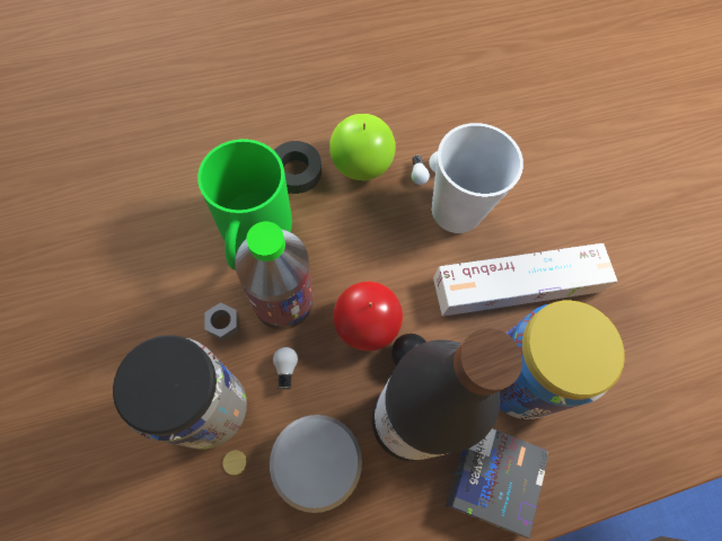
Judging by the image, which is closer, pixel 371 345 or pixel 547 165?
pixel 371 345

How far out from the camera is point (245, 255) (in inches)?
17.71

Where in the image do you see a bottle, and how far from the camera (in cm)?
(275, 275), 44.6 cm

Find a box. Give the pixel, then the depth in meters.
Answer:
[500,482], 0.488 meters

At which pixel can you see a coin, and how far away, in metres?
(235,462), 0.510 metres

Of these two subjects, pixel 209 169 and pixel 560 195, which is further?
pixel 560 195

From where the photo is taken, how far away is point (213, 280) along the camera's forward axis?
22.80 inches

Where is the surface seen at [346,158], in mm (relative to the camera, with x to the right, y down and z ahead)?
(-16, -124, 582)

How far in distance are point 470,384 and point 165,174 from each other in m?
0.50

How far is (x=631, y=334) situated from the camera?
22.78 inches

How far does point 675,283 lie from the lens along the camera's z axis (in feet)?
1.98

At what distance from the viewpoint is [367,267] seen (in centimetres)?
59.3

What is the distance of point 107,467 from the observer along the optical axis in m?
0.51

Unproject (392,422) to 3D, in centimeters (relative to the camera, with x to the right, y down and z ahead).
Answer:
(2.2, 10.9, 37.8)

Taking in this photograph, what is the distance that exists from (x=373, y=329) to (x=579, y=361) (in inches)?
7.21

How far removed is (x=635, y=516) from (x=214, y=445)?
1.26m

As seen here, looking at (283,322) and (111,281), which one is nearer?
(283,322)

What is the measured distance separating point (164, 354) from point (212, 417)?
62 mm

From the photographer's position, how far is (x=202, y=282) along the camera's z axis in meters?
0.58

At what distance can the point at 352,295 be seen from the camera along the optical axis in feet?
1.69

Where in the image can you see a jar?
(562, 360)
